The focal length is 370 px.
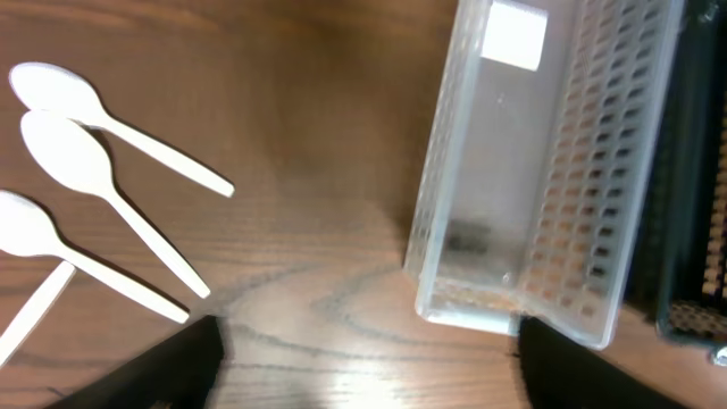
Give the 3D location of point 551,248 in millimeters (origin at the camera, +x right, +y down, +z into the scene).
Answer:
(150, 35, 298)

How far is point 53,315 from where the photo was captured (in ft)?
0.86

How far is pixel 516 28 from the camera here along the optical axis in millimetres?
308

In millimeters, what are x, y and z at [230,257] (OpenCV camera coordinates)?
(-104, 39, 280)

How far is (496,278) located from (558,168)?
0.345ft

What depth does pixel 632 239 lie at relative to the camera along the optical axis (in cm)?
23.3

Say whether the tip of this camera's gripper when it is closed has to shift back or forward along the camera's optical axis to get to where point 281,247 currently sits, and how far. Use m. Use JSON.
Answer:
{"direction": "forward", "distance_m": 0.190}

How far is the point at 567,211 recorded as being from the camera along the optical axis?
0.29 meters

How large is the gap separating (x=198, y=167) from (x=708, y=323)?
37.3cm

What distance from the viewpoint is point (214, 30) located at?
274mm

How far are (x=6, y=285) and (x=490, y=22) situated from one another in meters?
0.41

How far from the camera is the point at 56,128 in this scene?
250 mm

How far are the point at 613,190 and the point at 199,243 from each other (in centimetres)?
29.8

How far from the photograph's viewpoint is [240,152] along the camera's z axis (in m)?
0.28

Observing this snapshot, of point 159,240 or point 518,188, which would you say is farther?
point 518,188

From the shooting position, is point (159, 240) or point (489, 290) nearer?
point (159, 240)

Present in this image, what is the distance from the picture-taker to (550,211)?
307 mm

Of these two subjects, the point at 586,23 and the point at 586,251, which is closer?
the point at 586,251

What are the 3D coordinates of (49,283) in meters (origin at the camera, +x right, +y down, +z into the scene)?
(-0.226, 0.056, 0.259)

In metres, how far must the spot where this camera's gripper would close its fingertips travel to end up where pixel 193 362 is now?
0.04

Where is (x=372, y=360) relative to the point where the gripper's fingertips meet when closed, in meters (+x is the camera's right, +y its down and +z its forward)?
(0.005, 0.092, 0.204)

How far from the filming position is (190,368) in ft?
0.25

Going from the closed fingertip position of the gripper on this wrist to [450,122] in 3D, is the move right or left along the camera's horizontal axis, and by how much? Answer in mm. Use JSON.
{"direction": "right", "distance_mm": 56}

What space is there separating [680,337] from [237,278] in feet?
1.00

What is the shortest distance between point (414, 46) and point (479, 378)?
28.4cm
